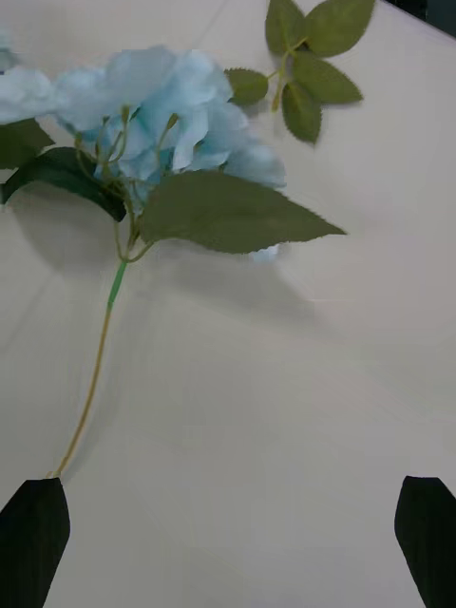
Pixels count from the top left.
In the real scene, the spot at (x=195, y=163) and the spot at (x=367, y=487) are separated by 24.3 centimetres, point to point.
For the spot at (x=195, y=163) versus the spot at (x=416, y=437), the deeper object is the spot at (x=416, y=437).
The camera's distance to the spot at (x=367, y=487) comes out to 26.0 centimetres.
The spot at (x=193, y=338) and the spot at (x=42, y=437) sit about 12.5 centimetres from each other.
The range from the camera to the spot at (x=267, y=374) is 26.6 centimetres.
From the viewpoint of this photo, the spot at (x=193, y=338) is 26.7 centimetres away.
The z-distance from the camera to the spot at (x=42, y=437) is 25.8 centimetres.
